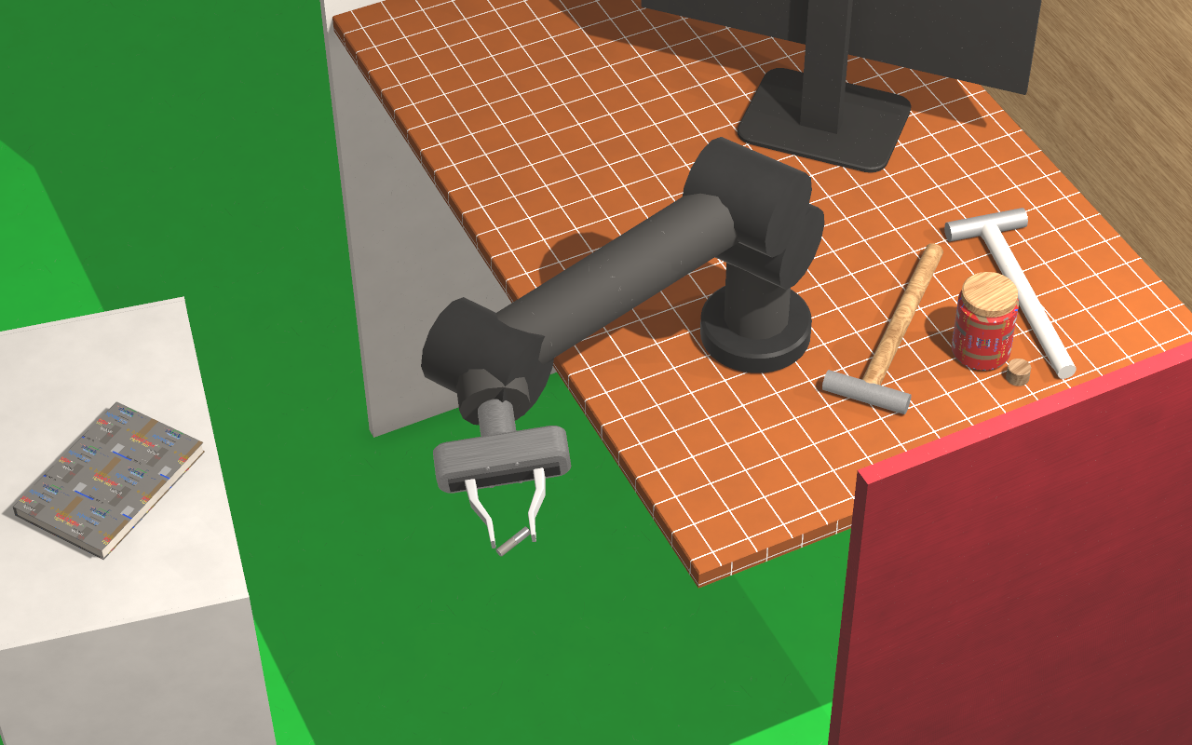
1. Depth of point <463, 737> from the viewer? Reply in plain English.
From where the picture was taken, point <463, 737> is about 385 cm away.
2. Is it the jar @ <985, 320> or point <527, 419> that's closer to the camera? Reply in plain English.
Of the jar @ <985, 320> and point <527, 419>, the lower depth value goes to the jar @ <985, 320>.
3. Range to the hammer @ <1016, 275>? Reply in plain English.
Seen from the camera, the hammer @ <1016, 275> lies at a depth of 318 cm.
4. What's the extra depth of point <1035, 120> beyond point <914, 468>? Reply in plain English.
Behind point <914, 468>, at a greater camera distance, sits point <1035, 120>, by 177 cm.
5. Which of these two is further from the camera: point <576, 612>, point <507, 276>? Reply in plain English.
Seen from the camera, of point <576, 612> and point <507, 276> the further one is point <576, 612>.
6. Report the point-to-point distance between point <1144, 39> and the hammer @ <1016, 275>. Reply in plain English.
The segment joining point <1144, 39> and the hammer @ <1016, 275> has a length of 69 cm.
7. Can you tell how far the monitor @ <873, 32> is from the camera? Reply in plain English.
The monitor @ <873, 32> has a depth from the camera of 328 cm.
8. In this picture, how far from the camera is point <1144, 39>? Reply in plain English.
The distance from the camera to point <1144, 39> comes out to 368 cm.
